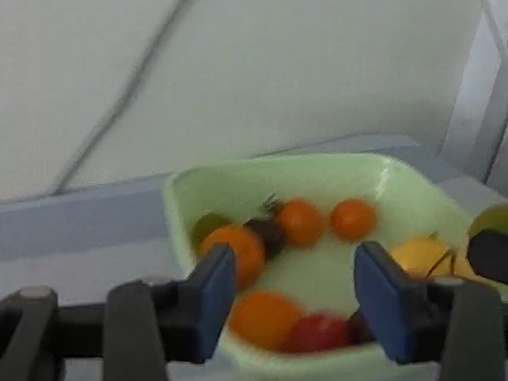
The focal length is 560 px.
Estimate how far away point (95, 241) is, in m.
0.340
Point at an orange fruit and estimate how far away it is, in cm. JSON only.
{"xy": [251, 268], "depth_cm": 30.0}
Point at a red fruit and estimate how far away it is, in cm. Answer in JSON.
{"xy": [321, 332], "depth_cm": 23.2}
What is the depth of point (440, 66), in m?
0.559
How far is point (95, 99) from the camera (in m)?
0.375
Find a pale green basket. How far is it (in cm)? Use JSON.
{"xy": [412, 207], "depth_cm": 36.7}
